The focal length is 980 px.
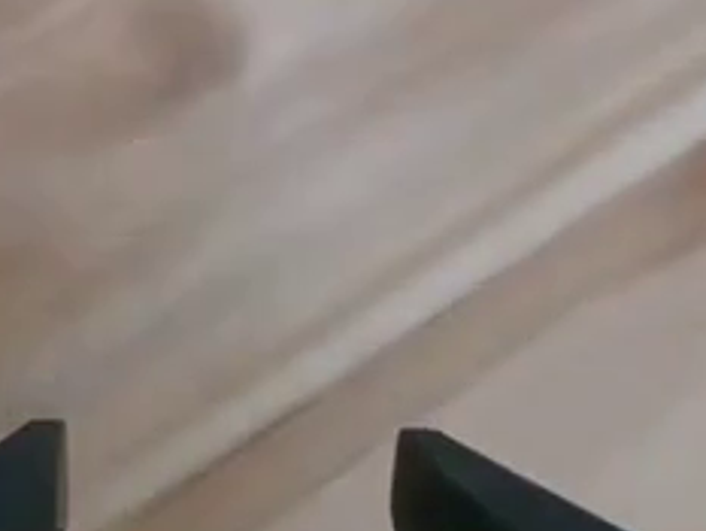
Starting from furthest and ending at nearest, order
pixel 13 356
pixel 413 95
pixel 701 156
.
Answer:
pixel 701 156
pixel 413 95
pixel 13 356

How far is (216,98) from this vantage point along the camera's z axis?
14.0 centimetres

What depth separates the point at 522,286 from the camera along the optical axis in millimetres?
162

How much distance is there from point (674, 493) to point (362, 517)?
58mm

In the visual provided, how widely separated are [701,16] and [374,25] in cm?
6.2

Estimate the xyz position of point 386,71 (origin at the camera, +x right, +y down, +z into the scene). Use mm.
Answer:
(4, -29, 153)

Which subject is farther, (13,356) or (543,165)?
(543,165)

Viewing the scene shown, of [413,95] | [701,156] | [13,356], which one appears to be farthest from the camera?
[701,156]

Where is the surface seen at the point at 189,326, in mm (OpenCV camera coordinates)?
(-23, 9, 136)

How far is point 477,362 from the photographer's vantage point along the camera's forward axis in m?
0.158

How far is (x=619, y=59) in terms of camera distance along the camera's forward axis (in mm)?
173

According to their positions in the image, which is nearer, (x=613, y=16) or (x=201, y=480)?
(x=201, y=480)

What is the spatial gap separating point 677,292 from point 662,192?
17 mm

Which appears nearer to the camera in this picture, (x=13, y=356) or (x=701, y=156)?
(x=13, y=356)

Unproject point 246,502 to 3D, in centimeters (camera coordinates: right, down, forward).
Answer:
(-1.5, 3.4, 13.9)

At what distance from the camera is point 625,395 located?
0.170m

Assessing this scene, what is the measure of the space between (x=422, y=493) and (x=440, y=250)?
0.063 m

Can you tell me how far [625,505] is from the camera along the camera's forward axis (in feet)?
0.556

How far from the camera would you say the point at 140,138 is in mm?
134

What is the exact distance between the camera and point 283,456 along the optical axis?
142 millimetres

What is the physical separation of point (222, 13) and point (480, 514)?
0.277 feet

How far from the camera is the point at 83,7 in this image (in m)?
0.131

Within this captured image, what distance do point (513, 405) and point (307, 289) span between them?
0.039 m
